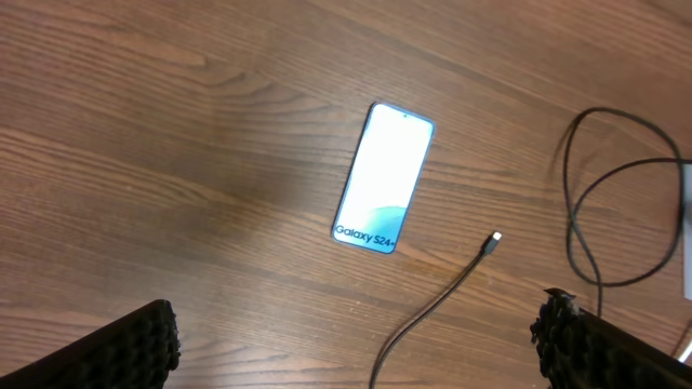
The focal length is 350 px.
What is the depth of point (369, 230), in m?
0.394
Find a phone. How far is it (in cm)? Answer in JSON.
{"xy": [400, 131], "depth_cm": 38.6}
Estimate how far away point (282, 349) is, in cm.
40.1
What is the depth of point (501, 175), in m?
0.424
